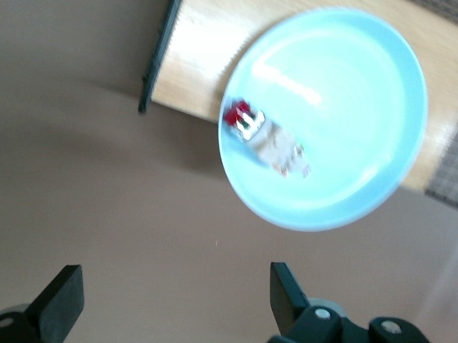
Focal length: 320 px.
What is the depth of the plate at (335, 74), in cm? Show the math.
Actual size: about 18.7 cm
Opposite edges: (322, 9), (322, 229)
Apparent size = 229 - 9 = 220 px
Distance from the camera = focal length * actual size / apparent size = 320 * 18.7 / 220 = 27.2 cm
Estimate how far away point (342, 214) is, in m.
0.293
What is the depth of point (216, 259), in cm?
49.6
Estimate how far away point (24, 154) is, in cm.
40.9
